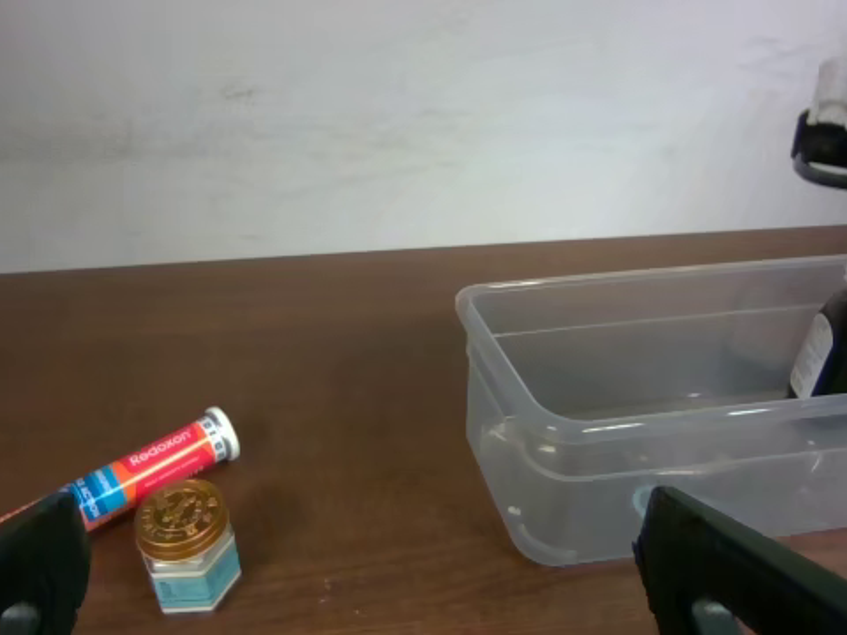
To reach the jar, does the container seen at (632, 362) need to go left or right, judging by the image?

left

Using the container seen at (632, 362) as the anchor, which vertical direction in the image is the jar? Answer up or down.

down

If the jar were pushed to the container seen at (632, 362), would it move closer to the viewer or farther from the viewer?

farther

